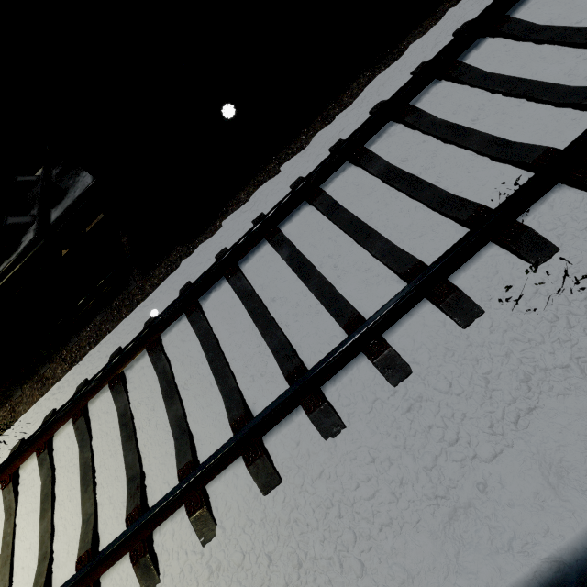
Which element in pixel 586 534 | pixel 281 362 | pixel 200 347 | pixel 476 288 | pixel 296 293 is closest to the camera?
pixel 586 534

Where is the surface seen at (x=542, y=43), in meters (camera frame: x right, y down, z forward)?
(2.83, -2.84, 3.34)

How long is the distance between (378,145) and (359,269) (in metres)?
1.84

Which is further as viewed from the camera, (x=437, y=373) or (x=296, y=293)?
(x=296, y=293)

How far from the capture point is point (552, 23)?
3.42 m

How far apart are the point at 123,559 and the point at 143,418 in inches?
53.7

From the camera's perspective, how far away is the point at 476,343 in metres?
2.40

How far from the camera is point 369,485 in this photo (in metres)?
2.36

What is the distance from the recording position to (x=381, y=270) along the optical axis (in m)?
3.07

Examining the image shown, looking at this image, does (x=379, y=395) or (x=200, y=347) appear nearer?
(x=379, y=395)

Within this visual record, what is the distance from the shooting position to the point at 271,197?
14.8ft

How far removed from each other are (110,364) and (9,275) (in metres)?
2.10

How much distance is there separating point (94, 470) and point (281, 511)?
9.04ft

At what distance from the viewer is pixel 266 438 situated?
2.85m

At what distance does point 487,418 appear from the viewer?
2199 mm

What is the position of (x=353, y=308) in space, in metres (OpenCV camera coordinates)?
(0.60, 0.15, 2.93)

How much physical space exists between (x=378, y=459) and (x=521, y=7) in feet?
18.3

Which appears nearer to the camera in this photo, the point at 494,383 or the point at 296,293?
the point at 494,383

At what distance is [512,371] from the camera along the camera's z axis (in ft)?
7.38

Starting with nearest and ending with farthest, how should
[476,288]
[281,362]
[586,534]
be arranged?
1. [586,534]
2. [476,288]
3. [281,362]

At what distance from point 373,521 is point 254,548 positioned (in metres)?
1.08

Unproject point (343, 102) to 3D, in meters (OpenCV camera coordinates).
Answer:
(0.82, -3.13, 4.80)

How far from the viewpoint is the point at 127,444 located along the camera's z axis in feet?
11.9
